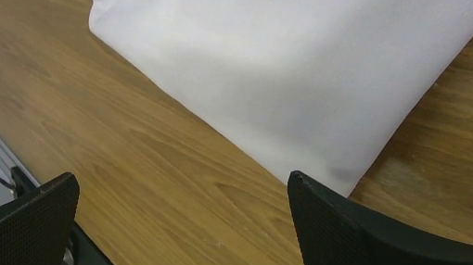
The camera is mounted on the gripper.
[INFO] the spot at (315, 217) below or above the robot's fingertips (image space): Below
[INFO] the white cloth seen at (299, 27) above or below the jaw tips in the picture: Above
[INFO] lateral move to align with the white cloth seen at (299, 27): Right 0.047 meters
